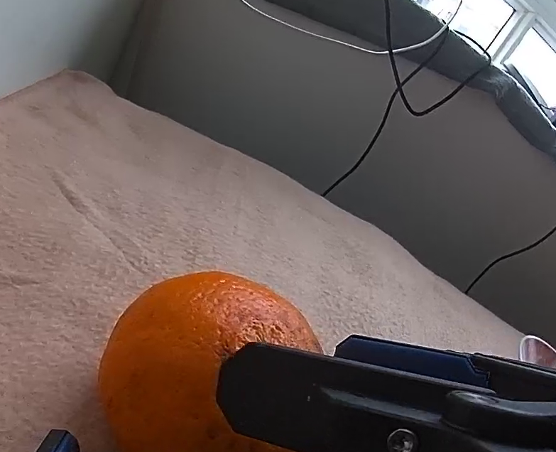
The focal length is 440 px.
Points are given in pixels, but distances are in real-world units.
A straight line from point (255, 133) to point (531, 264) would be 40.4 centimetres long.
The depth at point (28, 15) is 20.0 centimetres.
Along the camera's viewing axis, point (430, 152) is 46.6 centimetres out.
The range from the camera to point (255, 133) is 46.6 centimetres.
The distance between the lens and point (243, 162) is 31.9 centimetres.
Point (224, 303) lies at a distance from point (243, 162) of about 21.4 centimetres.
